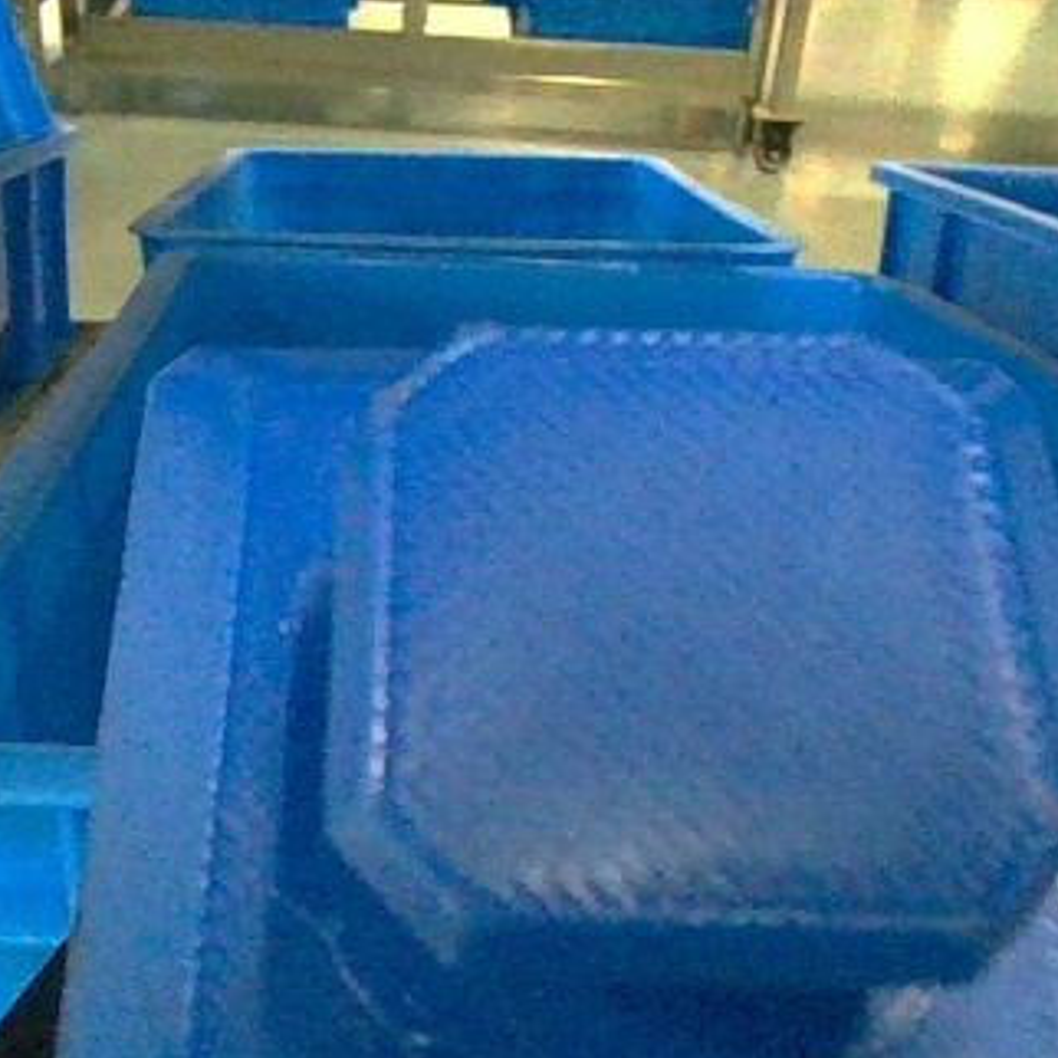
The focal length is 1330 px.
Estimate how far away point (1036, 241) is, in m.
0.754
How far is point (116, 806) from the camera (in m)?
0.067
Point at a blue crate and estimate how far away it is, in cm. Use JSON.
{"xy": [264, 202], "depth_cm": 100.9}
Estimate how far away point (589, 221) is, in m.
1.010
